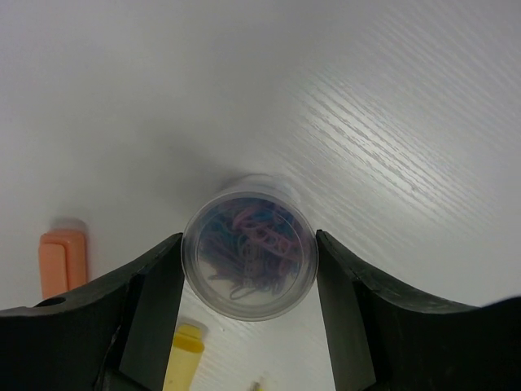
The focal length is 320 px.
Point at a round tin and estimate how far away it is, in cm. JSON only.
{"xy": [248, 261], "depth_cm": 13.8}
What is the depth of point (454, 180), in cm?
19.4
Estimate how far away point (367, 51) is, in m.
0.18
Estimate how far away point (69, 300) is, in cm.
7.3
